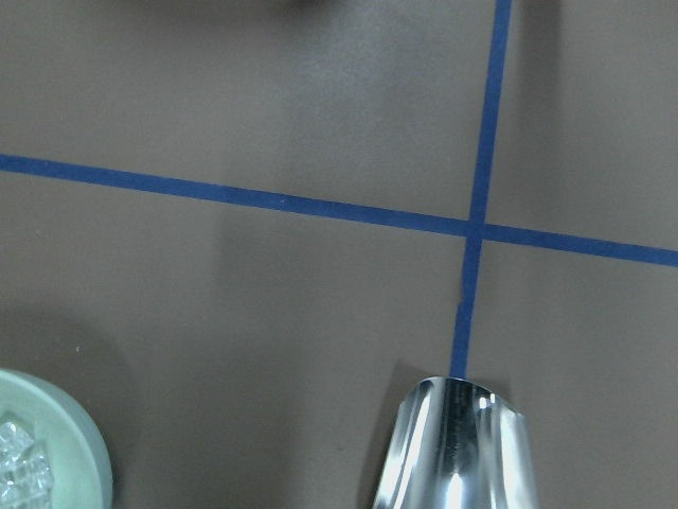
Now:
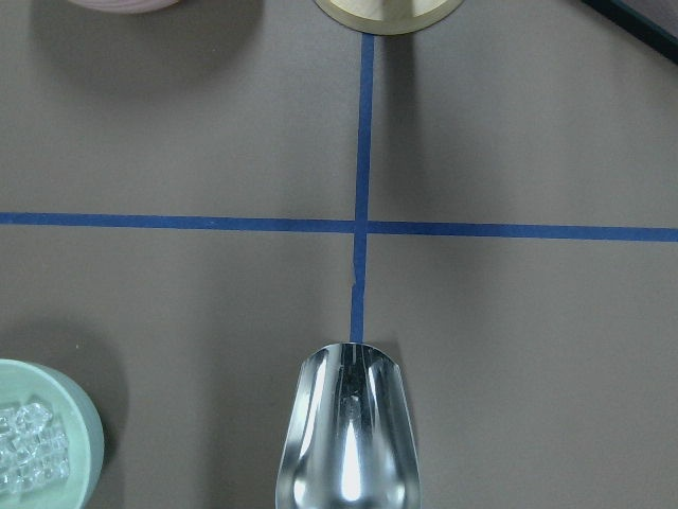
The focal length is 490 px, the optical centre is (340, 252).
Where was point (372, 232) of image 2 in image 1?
[488, 239]
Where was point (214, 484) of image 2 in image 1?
out of view
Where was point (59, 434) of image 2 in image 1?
[42, 468]
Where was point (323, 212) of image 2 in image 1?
[428, 205]
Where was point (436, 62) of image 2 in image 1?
[586, 33]
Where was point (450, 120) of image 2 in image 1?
[597, 108]
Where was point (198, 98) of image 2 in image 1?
[276, 34]
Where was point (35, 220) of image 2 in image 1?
[33, 169]
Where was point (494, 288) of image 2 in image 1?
[633, 326]
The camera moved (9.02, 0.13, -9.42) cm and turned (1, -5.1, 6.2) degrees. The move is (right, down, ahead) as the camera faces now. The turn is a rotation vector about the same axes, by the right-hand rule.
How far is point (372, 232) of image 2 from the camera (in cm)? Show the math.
Match in image 1: (488, 239)
Lens distortion: small
With the camera's turn undone = (488, 239) rotated by (-1, 5.1, -6.2) degrees = (535, 228)
Parallax in x = 535 - 372 = 163 px
Pixels from centre = 535 - 340 = 195 px
Depth = (focal length * move right - pixels from centre * move ahead) / parallax = (490 * 9.02 - 195 * (-9.42)) / 163 = (4419.8 - (-1836.9)) / 163 = 6256.7 / 163 = 38.4 cm
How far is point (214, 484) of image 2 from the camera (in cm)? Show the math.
Match in image 1: out of view, so can't triangulate
Depth: about 37.3 cm
